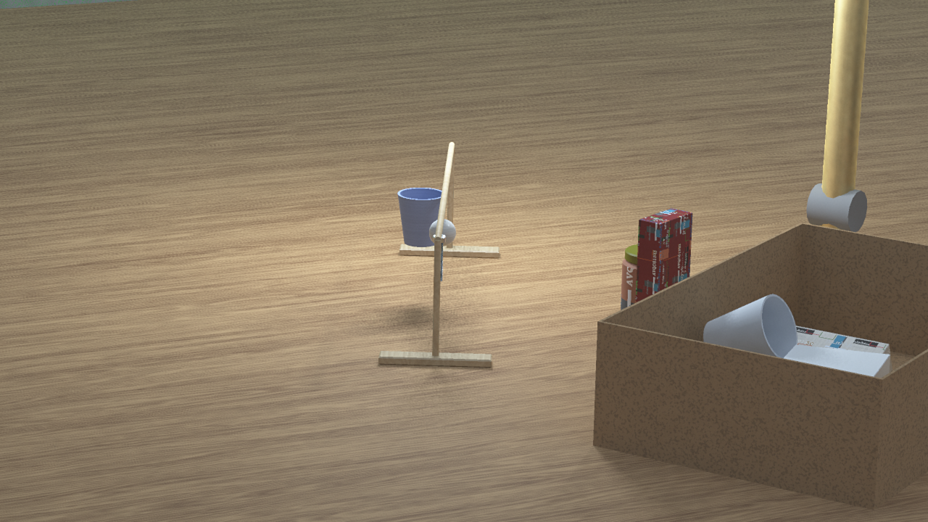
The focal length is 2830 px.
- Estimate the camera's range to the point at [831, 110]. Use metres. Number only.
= 4.34
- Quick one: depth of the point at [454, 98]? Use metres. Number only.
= 5.64
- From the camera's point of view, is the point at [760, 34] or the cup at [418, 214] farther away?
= point at [760, 34]
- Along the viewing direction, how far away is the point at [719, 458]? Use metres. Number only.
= 3.60
